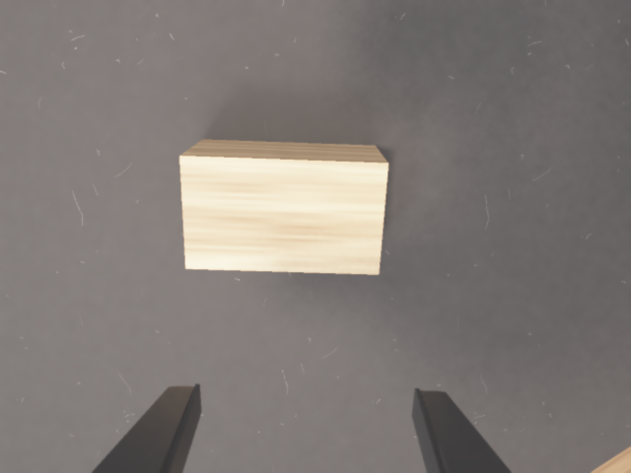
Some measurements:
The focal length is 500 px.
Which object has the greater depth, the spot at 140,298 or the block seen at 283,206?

spot at 140,298

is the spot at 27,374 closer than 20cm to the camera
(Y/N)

N

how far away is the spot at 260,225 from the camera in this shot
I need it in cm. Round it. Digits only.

22

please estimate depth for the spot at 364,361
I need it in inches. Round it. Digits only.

12

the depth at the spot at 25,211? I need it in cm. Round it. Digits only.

26

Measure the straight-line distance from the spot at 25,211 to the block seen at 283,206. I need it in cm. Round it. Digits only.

15

